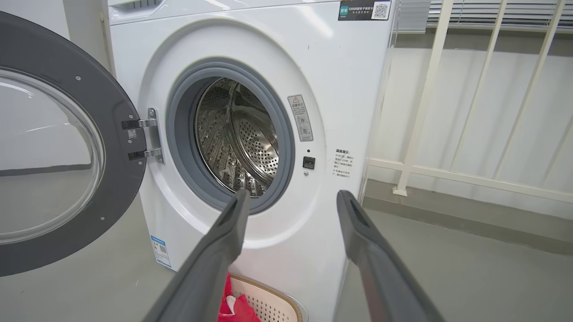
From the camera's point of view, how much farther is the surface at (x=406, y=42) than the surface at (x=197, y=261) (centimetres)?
102.3 centimetres

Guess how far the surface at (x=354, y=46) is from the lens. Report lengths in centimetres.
30.6 centimetres

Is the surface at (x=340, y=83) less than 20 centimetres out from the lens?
no

